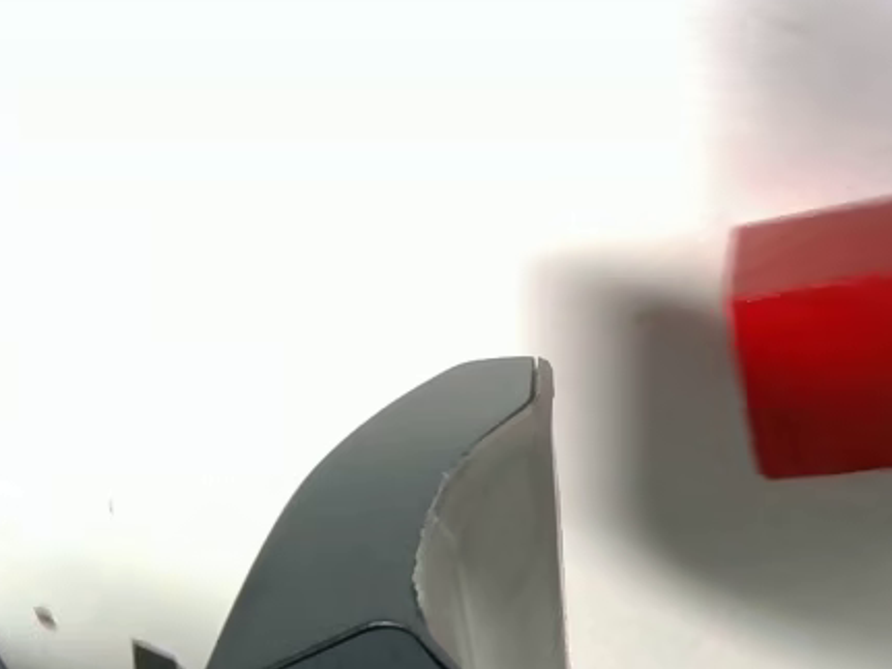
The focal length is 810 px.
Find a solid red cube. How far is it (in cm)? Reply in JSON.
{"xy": [849, 295], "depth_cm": 13.8}
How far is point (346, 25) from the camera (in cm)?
17.5
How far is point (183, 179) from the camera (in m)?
0.206
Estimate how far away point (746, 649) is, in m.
0.244
